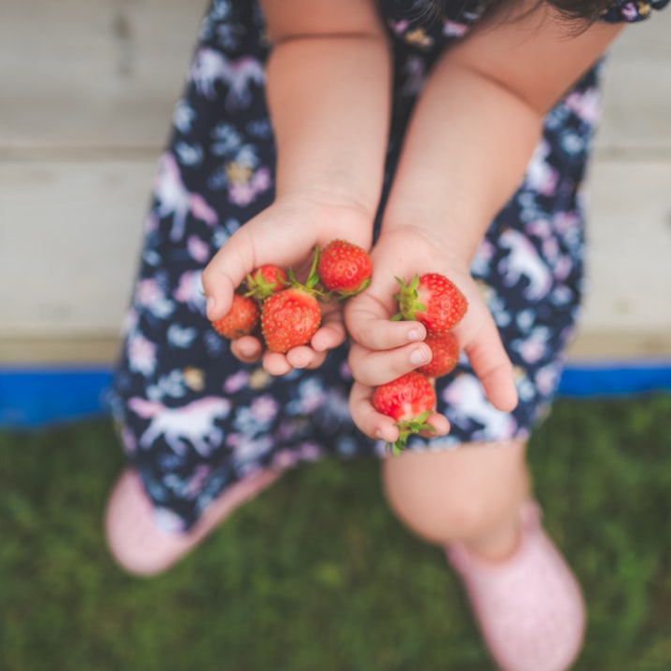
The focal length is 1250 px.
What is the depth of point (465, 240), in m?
0.649
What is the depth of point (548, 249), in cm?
72.4
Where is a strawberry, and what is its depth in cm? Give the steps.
Position in the image: (292, 313)
Opposite edges: (273, 351), (318, 251)
Size in pixels = sqrt((318 - 273)**2 + (351 - 251)**2) = 110 px
Actual size ~ 5.0 cm
Depth = focal length * actual size / size in pixels = 1250 * 5.0 / 110 = 56.8 cm
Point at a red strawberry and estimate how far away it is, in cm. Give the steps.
Position in the image: (406, 405)
Opposite edges: (398, 454), (412, 370)
Size in pixels = sqrt((412 - 398)**2 + (454 - 370)**2) = 85 px
Actual size ~ 3.9 cm
Depth = focal length * actual size / size in pixels = 1250 * 3.9 / 85 = 57.4 cm
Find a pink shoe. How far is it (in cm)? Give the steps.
Position in the image: (156, 541)
Opposite edges: (108, 541), (279, 475)
Size in pixels = sqrt((279 - 108)**2 + (541 - 475)**2) = 183 px
Actual size ~ 12.1 cm
Depth = focal length * actual size / size in pixels = 1250 * 12.1 / 183 = 82.7 cm
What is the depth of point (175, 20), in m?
0.842
